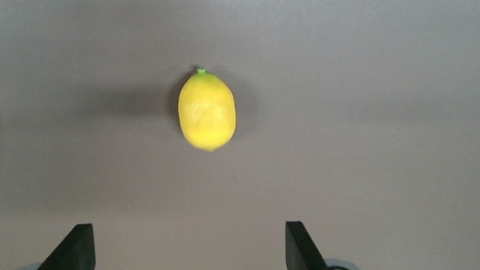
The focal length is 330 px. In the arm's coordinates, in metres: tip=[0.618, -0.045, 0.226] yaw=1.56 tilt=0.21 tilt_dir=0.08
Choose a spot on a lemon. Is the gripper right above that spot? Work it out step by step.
Lemon: at (207, 112)
Where the gripper would land: (195, 111)
Gap right in the image ≈ 0.011 m
Gap up in the image ≈ -0.002 m
Image right, in the arm's axes = (cos(yaw), sin(yaw)) = (cos(1.56), sin(1.56)) = (0.011, 1.000)
Image up, in the arm's axes = (-sin(yaw), cos(yaw)) = (-1.000, 0.011)
Move = gap right · image right + gap up · image up = 0.011 · (0.011, 1.000) + (-0.002) · (-1.000, 0.011) = (0.002, 0.011) m
Goal = tip + move = (0.618, -0.045) + (0.002, 0.011) = (0.620, -0.034) m
Length of the move = √(0.002² + 0.011²) = 0.011 m
Lined up (within 0.02 m)? 0.011 < 0.02, so yes
